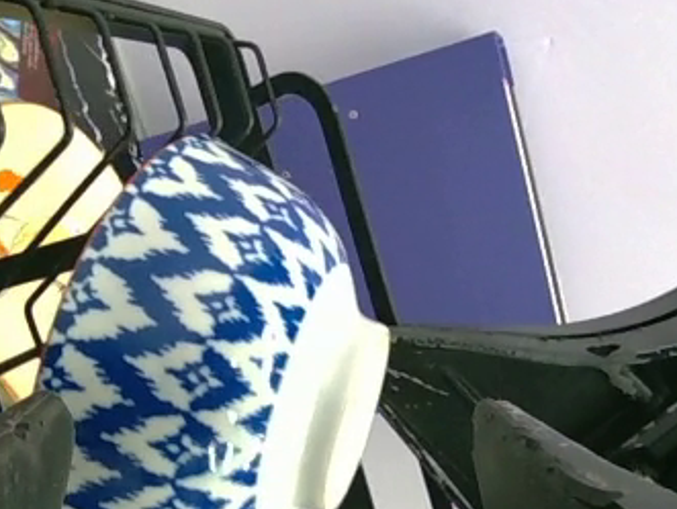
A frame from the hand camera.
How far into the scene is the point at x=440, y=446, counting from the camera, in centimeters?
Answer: 25.0 cm
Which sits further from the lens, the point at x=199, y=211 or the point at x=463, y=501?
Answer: the point at x=463, y=501
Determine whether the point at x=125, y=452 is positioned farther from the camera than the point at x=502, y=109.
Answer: nope
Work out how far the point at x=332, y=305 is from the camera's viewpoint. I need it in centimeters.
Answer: 18.2 cm
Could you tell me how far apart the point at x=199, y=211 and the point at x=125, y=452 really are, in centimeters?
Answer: 5.4 cm
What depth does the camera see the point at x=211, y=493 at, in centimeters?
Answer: 15.4 cm
